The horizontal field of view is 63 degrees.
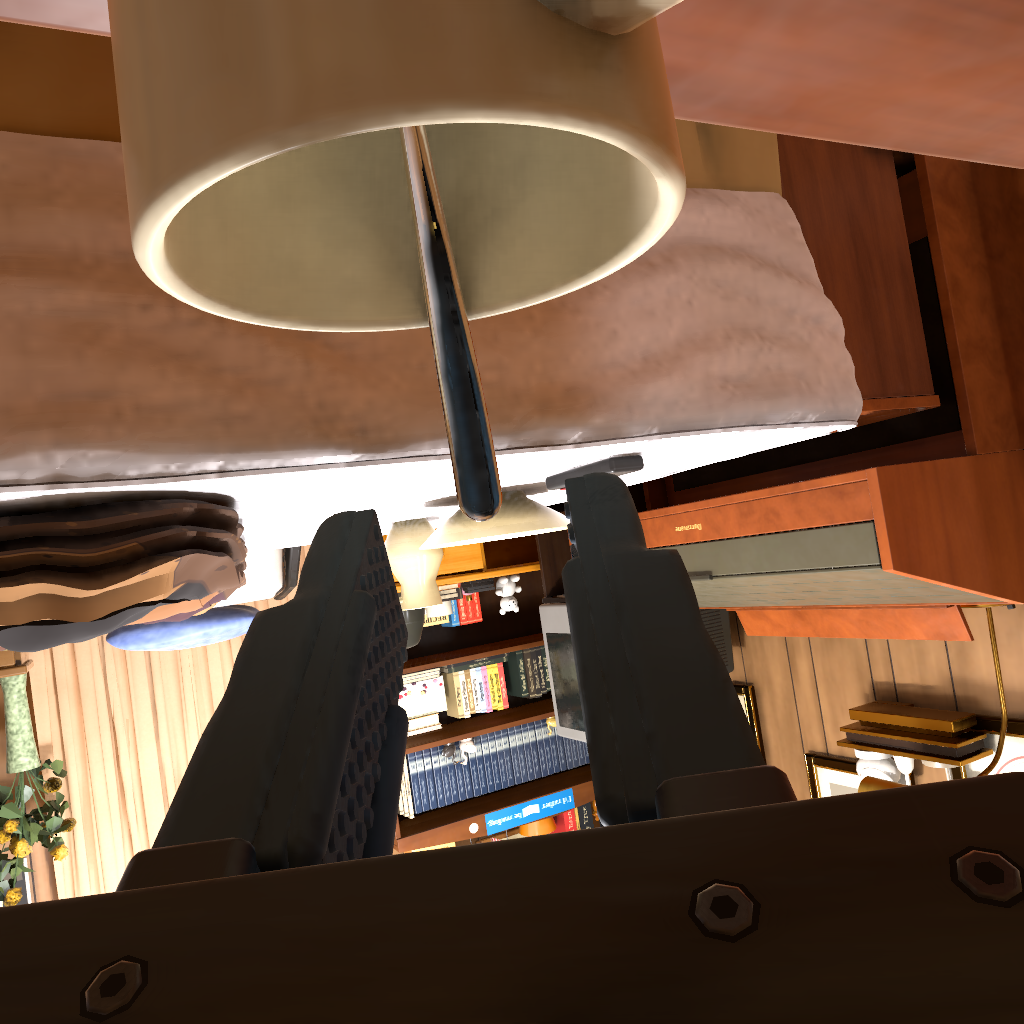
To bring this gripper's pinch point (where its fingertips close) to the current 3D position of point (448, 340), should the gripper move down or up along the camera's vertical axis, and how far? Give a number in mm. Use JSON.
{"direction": "up", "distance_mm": 42}

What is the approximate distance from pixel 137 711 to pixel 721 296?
8.182ft

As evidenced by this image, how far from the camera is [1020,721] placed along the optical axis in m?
2.029

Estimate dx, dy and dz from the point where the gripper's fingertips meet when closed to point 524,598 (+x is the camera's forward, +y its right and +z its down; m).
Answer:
(3.418, 0.059, 0.361)

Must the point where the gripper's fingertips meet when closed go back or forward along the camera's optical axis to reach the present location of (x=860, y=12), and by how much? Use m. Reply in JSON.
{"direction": "forward", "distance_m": 0.093}

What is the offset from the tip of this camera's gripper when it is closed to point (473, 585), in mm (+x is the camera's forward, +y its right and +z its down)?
(2801, -131, 251)

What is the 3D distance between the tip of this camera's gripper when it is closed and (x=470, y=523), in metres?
1.134

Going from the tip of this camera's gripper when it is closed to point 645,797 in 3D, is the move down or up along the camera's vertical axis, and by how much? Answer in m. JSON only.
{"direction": "down", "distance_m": 0.019}

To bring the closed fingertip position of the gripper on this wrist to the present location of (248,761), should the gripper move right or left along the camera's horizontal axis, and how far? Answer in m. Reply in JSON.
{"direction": "left", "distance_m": 0.024}

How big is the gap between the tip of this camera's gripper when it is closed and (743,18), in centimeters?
18.8

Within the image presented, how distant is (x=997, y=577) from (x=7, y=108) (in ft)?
5.707

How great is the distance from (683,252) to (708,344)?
0.120 metres

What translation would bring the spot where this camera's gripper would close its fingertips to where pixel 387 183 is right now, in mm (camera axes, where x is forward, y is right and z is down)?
(10, -19, -73)

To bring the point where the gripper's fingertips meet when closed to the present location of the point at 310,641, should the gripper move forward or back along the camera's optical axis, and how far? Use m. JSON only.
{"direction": "back", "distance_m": 0.042}

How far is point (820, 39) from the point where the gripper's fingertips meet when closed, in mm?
211

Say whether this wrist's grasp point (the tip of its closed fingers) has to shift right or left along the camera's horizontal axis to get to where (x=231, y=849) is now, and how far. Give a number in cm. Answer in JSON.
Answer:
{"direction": "left", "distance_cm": 2.1}

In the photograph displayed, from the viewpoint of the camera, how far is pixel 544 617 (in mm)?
2949

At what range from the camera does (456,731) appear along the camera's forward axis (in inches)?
124.42

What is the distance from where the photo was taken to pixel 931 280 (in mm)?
1780

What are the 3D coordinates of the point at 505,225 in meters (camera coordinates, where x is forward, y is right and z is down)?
(0.160, -0.001, -0.055)
